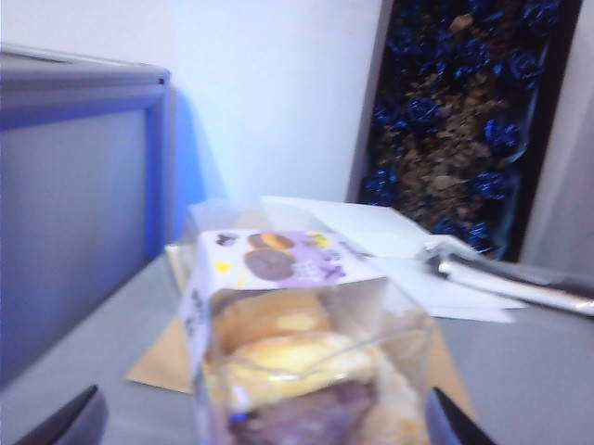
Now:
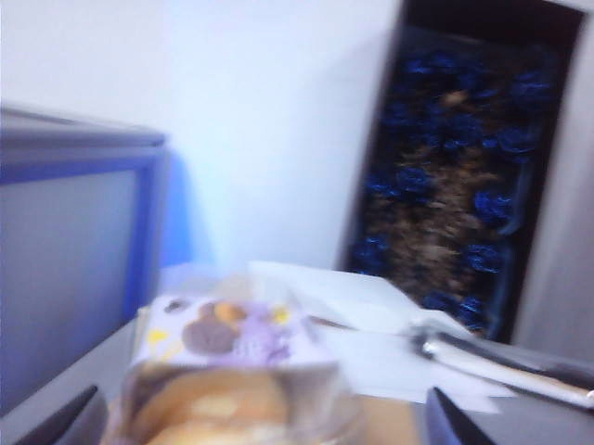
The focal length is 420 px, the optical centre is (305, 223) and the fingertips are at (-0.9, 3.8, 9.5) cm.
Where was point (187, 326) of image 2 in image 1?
[246, 256]
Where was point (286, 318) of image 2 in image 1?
[327, 243]
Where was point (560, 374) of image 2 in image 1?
[566, 286]
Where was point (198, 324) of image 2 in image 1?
[255, 253]
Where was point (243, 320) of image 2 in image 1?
[292, 247]
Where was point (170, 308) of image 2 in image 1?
[221, 241]
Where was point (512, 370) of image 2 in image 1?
[522, 284]
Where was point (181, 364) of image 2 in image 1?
[254, 288]
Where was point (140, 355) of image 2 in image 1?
[215, 284]
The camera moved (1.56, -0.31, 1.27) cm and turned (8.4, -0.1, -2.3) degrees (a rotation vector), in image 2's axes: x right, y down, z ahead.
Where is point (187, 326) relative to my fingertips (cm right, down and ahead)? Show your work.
Same point in image 1: (246, 256)
Lens distortion: small
Corrected for the turn = (246, 256) rotated by (-8.4, 0.1, 2.3) degrees = (243, 317)
Parallax in x = 243 - 187 = 56 px
Pixels from centre = 243 - 305 = -62 px
Depth = (focal length · move right - pixels from centre · move ahead) / parallax = (420 · 1.56 - (-62) · 1.27) / 56 = (655.2 - (-78.74)) / 56 = 733.94 / 56 = 13.1 cm
Right of the camera = (x - centre x) · depth / focal length = (187 - 305) · 13.1 / 420 = -3.7 cm
Down from the camera = (y - centre y) · depth / focal length = (326 - 223) · 13.1 / 420 = 3.2 cm
Offset = (right, down, depth) - fingertips = (-3.7, 3.2, 13.1) - (-0.9, 3.8, 9.5) = (-2.8, -0.6, 3.6) cm
Between the fingers? no
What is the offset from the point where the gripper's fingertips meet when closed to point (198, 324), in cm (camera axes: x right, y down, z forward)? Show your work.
Same point in image 1: (255, 253)
Lens distortion: small
Corrected for the turn = (255, 253) rotated by (-8.4, 0.1, 2.3) degrees = (252, 314)
Parallax in x = 252 - 198 = 54 px
Pixels from centre = 252 - 305 = -53 px
Depth = (focal length · move right - pixels from centre · move ahead) / parallax = (420 · 1.56 - (-53) · 1.27) / 54 = (655.2 - (-67.31)) / 54 = 722.51 / 54 = 13.4 cm
Right of the camera = (x - centre x) · depth / focal length = (198 - 305) · 13.4 / 420 = -3.4 cm
Down from the camera = (y - centre y) · depth / focal length = (324 - 223) · 13.4 / 420 = 3.2 cm
Offset = (right, down, depth) - fingertips = (-3.4, 3.2, 13.4) - (-0.9, 3.8, 9.5) = (-2.5, -0.6, 3.9) cm
Between the fingers? no
